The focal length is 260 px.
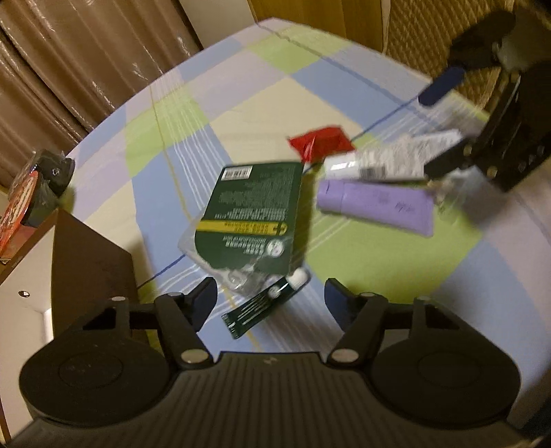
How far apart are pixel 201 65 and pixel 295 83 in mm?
264

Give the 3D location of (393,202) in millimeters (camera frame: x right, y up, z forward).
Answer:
(101, 24, 195)

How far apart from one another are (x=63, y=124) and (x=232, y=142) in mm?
1372

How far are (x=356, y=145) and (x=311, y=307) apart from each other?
0.169m

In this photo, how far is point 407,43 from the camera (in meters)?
0.561

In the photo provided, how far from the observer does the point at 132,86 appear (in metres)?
1.066

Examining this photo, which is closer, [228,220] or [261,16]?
[228,220]

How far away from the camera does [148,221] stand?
301 mm

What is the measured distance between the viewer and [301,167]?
0.218 meters

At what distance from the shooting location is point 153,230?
29.0cm

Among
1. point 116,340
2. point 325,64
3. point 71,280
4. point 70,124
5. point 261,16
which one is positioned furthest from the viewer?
point 70,124

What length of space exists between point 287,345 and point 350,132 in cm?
22.2

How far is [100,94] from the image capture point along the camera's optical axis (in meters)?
0.995

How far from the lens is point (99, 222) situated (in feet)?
1.112

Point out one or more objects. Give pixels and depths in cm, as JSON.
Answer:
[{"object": "green blister pack", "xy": [251, 214], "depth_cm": 21.0}, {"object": "small dark green tube", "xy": [262, 307], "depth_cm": 20.4}]

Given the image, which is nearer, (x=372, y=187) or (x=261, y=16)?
(x=372, y=187)

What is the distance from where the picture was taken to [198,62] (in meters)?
0.459

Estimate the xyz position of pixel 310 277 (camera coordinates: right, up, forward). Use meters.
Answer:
(0.032, -0.038, 0.209)
